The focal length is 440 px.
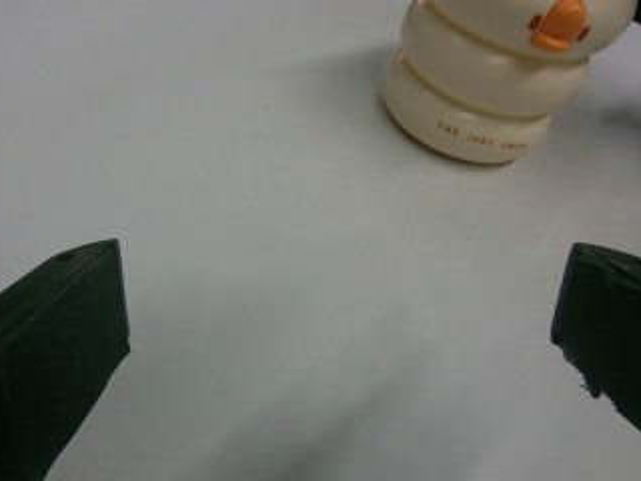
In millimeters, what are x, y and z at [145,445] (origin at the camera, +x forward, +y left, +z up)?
(130, 54, -63)

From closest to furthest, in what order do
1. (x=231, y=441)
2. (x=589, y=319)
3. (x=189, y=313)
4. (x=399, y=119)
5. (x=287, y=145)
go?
(x=589, y=319), (x=231, y=441), (x=189, y=313), (x=287, y=145), (x=399, y=119)

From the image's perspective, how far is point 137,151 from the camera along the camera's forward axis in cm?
20.6

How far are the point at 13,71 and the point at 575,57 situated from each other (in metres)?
0.28

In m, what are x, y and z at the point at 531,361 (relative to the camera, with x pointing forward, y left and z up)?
(0.182, -0.086, -0.050)

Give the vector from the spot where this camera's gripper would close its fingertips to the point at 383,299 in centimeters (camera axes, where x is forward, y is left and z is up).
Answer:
(7.1, -2.2, -1.7)

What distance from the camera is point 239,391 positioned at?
14.7 centimetres

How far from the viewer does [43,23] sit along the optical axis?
0.26 meters

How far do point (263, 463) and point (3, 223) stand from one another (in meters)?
0.14

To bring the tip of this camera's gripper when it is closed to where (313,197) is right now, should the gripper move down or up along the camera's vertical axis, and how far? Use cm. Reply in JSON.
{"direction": "up", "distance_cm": 2.9}

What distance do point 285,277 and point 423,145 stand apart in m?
0.13

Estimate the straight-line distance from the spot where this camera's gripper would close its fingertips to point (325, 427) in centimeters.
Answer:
6.4

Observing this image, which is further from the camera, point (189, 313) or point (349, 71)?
point (349, 71)

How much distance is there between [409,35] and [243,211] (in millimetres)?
131

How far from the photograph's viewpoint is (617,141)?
0.32m

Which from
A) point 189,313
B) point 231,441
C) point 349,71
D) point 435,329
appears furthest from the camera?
point 349,71

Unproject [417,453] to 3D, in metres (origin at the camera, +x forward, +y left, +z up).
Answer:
(0.148, -0.033, -0.072)

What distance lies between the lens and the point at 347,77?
0.963ft

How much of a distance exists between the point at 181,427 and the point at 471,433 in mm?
100

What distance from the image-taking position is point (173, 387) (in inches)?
5.60

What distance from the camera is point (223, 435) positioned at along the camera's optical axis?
13.7 centimetres

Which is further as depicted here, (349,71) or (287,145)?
(349,71)

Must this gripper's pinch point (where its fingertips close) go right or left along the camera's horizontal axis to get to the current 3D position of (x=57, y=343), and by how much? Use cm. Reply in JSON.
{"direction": "left", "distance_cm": 4.5}

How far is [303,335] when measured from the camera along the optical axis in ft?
0.54

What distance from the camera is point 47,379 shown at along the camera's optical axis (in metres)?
0.06

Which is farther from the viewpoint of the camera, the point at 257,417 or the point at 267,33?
the point at 267,33

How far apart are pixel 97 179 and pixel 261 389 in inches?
4.70
